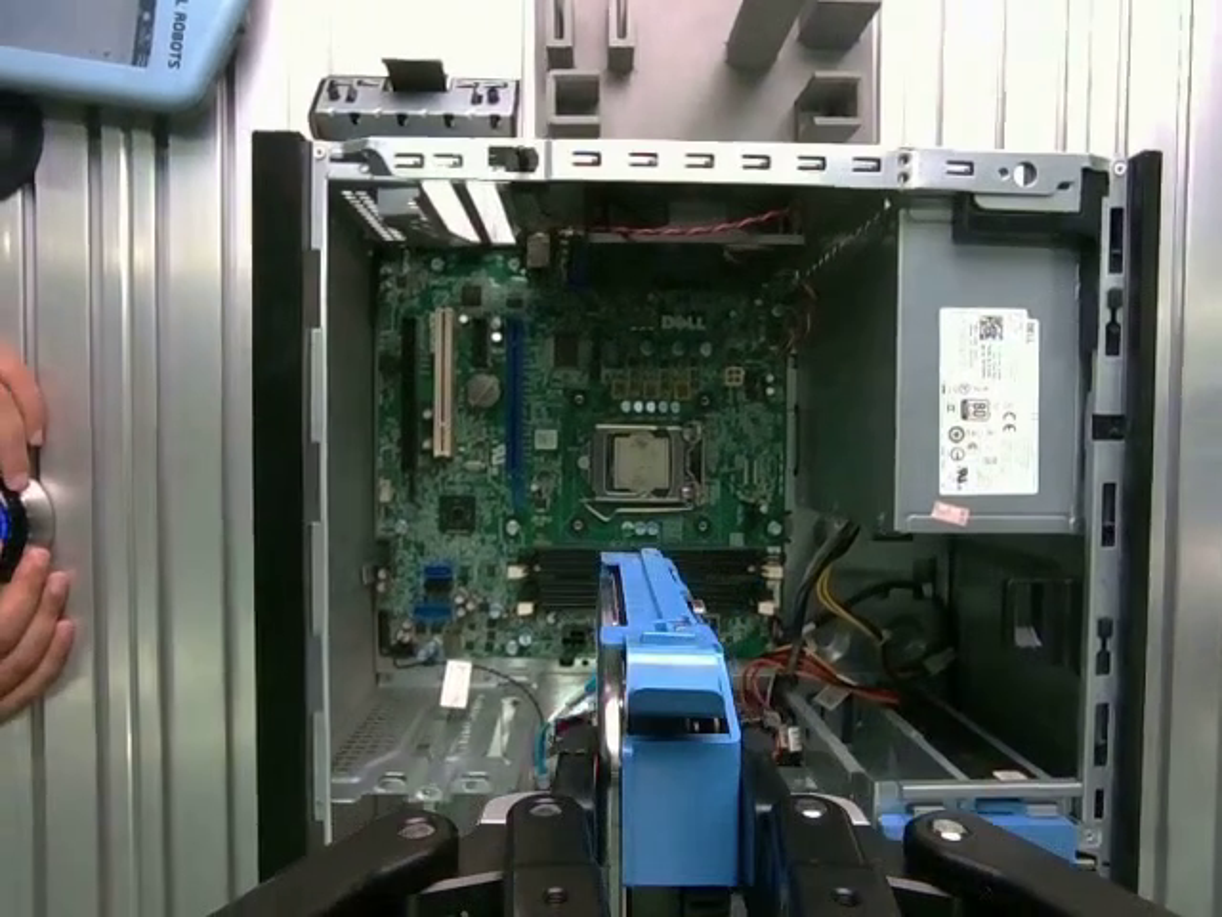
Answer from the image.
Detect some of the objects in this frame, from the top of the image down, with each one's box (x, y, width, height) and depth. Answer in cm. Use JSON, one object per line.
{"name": "light blue tablet device", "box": [0, 0, 248, 111], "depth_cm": 41.8}
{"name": "gray power supply unit", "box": [798, 201, 287, 332], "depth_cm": 31.1}
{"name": "green motherboard", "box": [376, 245, 414, 418], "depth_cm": 44.4}

